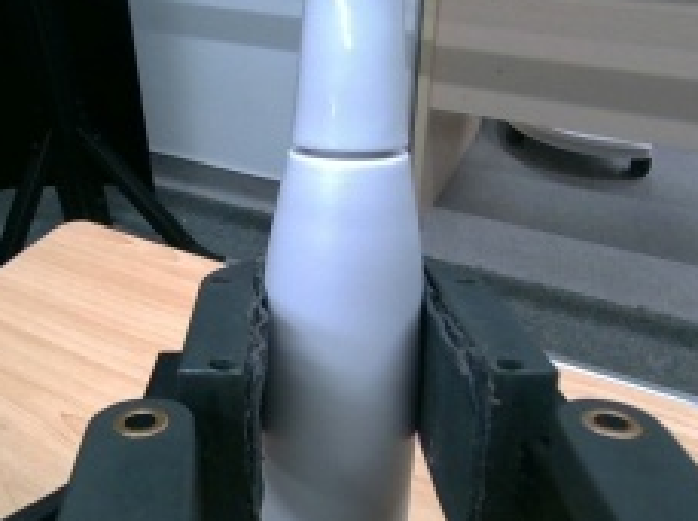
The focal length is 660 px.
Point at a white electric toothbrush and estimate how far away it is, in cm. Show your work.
Pixel: (339, 351)
Edges: (266, 272), (421, 275)
Size in pixels = sqrt((421 - 266)**2 + (275 - 272)**2) = 155 px
Actual size ~ 2.2 cm
Distance = focal length * actual size / size in pixels = 660 * 2.2 / 155 = 9.4 cm
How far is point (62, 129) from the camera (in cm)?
141.8
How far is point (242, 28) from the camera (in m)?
1.442
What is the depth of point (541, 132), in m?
1.691
